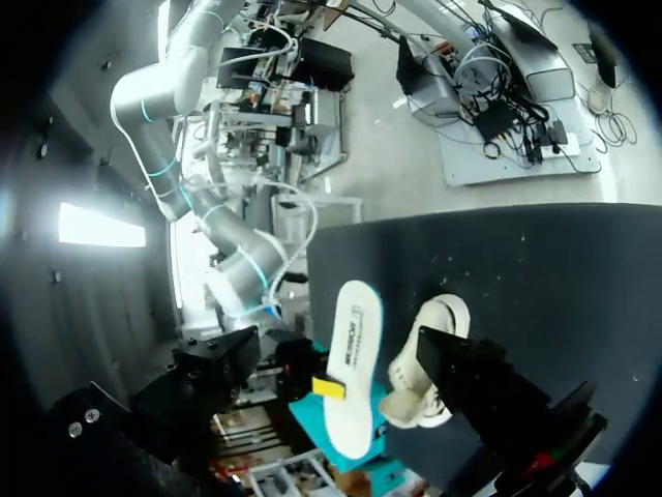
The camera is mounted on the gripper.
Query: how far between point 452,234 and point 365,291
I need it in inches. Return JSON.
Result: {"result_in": 7.7}
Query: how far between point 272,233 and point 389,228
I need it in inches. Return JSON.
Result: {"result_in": 39.7}
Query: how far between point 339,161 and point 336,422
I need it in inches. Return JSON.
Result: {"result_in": 73.3}
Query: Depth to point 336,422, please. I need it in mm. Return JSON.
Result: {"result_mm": 223}
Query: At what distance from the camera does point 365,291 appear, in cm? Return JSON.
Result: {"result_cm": 20.2}
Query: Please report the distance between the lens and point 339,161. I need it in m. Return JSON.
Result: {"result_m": 1.775}
